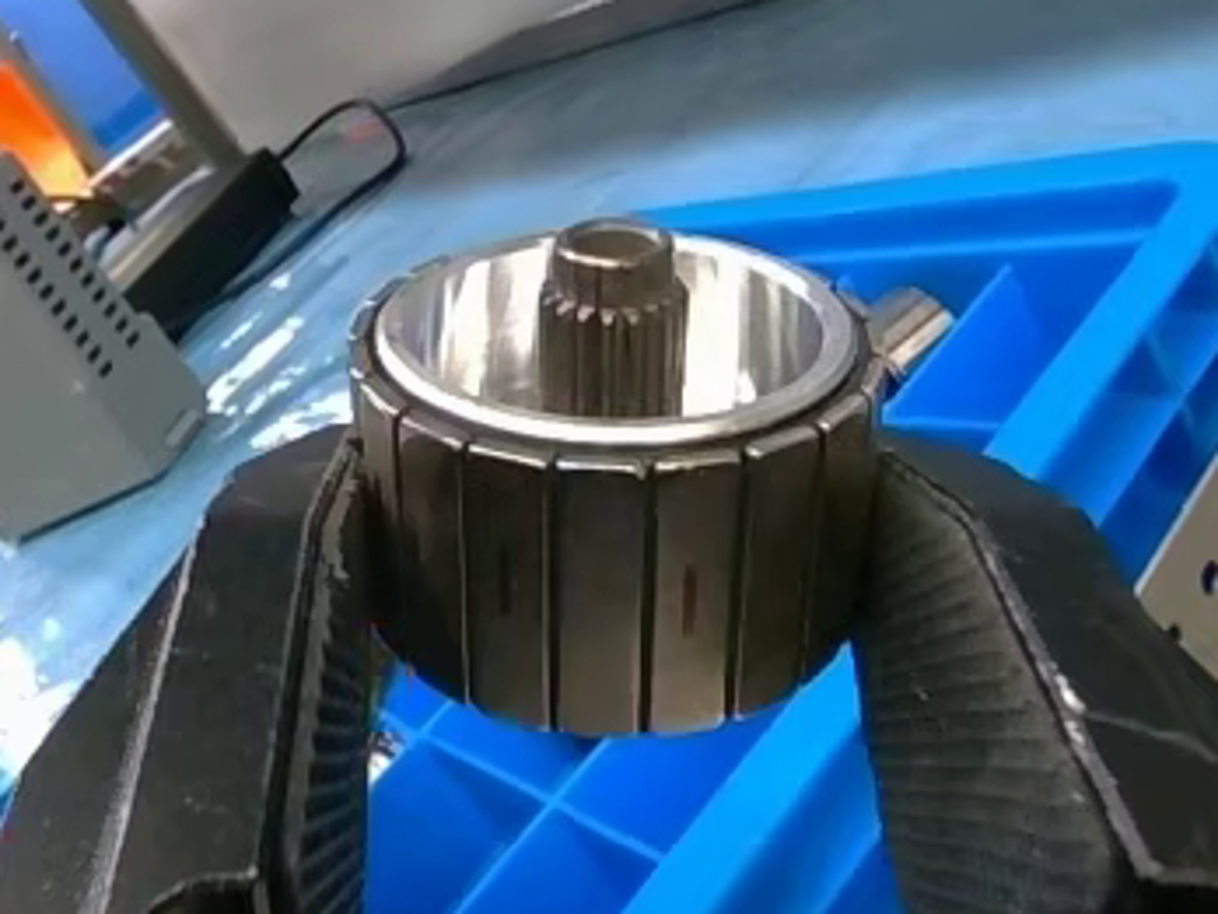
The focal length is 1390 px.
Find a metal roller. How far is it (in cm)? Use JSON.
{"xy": [624, 471], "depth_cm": 7.7}
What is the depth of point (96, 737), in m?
0.067
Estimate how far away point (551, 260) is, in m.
0.089
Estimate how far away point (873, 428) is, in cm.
8.5
